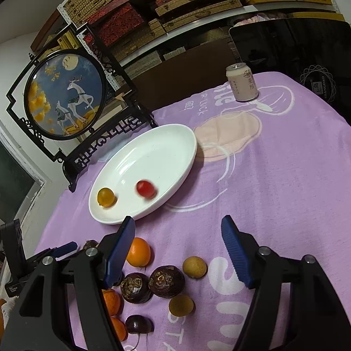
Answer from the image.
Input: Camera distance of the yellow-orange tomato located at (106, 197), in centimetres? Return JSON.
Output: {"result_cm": 29.9}
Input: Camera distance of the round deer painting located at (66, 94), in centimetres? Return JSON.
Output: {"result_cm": 39.7}
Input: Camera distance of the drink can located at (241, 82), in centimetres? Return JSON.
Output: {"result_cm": 32.0}
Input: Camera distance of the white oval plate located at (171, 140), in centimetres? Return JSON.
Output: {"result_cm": 36.3}
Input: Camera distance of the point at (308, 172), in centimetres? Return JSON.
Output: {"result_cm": 16.0}
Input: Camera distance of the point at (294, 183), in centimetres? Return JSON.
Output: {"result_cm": 16.6}
